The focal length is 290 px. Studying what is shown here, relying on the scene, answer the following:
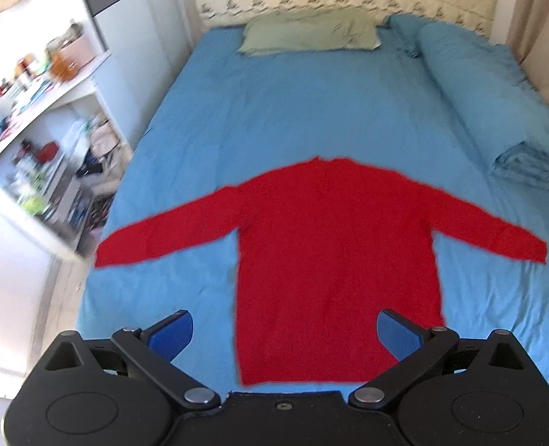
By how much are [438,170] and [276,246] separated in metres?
0.52

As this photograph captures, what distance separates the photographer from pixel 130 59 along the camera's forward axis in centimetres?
98.0

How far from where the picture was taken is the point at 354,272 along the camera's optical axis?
57.5cm

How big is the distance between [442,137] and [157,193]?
89.5 cm

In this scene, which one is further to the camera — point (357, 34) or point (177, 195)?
point (357, 34)

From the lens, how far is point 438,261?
56.9 cm

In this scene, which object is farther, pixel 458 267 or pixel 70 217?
pixel 70 217

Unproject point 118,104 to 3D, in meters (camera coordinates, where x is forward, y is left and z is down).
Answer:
(0.954, 0.622, -0.484)

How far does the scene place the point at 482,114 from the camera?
26.92 inches

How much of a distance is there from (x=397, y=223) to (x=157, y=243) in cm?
57.5

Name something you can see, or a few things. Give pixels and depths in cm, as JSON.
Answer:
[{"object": "blue bed", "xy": [296, 107], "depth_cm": 91.6}, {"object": "red long-sleeved sweater", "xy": [334, 257], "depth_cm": 59.7}, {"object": "rolled blue duvet", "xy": [511, 107], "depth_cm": 61.0}, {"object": "green pillow", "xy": [310, 33], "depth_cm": 112.2}]

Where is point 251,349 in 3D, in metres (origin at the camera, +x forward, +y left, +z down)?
(0.511, 0.045, 0.240)

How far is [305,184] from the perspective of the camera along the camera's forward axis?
2.357 feet

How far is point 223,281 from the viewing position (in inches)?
23.56

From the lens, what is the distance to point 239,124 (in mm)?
889

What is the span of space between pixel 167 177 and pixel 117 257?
0.896 ft

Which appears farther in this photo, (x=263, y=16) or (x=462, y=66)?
(x=263, y=16)

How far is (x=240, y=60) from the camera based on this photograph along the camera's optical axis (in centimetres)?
114.7
